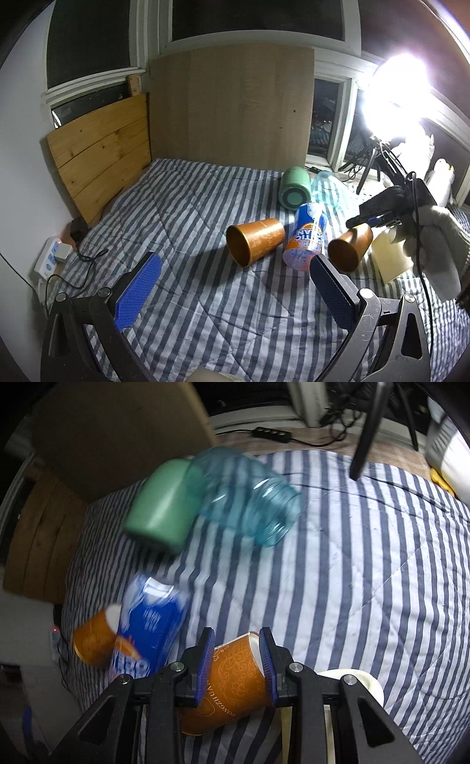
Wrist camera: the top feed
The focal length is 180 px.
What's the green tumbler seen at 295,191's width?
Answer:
Approximately 3.0 inches
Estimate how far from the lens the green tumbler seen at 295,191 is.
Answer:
Approximately 15.6 inches
